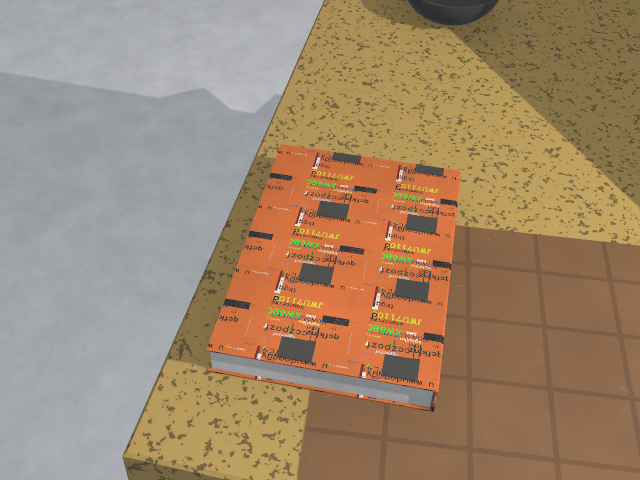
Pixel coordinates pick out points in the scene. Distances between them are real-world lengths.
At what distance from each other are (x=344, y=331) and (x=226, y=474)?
4.00 inches

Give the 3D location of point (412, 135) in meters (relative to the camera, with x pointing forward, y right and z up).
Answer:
(0.623, 0.071, 0.080)

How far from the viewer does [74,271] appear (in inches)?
54.53

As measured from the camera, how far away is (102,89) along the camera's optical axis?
176.4 centimetres

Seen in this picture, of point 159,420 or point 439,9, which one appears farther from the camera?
point 439,9

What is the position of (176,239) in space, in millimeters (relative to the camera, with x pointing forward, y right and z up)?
(1449, -255, 1)

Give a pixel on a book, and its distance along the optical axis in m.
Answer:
(343, 279), 0.487 m

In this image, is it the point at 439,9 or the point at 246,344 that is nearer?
the point at 246,344

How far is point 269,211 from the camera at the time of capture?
52.7 centimetres

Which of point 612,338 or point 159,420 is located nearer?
point 159,420

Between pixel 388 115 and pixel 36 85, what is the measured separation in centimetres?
133.0

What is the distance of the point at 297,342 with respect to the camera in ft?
1.48

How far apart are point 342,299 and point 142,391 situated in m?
0.82

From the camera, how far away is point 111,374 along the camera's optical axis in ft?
4.06

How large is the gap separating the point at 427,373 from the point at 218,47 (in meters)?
1.58

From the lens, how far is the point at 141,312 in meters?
1.33

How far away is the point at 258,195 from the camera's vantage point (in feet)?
1.86

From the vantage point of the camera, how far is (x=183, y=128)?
1677 millimetres
